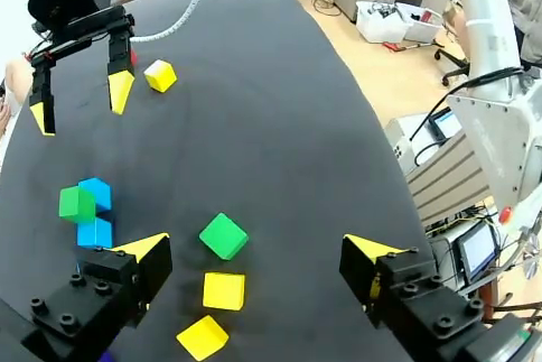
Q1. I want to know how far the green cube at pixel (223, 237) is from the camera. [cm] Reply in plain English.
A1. The green cube at pixel (223, 237) lies at roughly 19.0cm from the camera.

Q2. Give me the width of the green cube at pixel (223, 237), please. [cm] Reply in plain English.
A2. Width-wise, the green cube at pixel (223, 237) comes in at 3.6cm.

